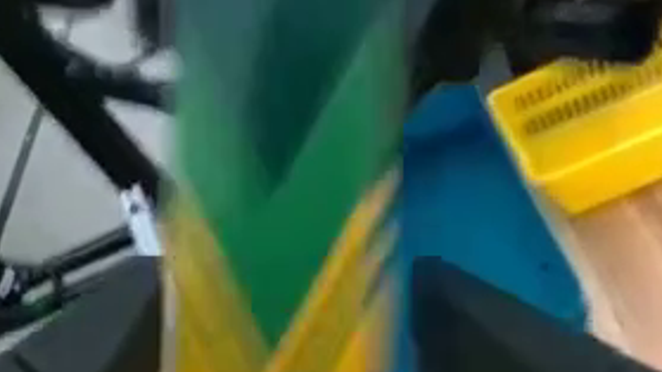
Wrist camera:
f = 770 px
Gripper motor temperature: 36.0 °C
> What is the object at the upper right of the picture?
It is a yellow plastic basket with slots in its side.
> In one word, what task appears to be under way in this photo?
Grasping
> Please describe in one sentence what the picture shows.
A blurry green and yellow item appears between two dark gripper fingers, with a blue object and a yellow slotted basket on the right and black bars or tubes on the left.
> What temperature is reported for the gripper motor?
36.0 °C
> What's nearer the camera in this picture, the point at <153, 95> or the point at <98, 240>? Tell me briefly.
Going with the point at <153, 95>.
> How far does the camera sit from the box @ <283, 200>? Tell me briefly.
It's about 96 mm away.
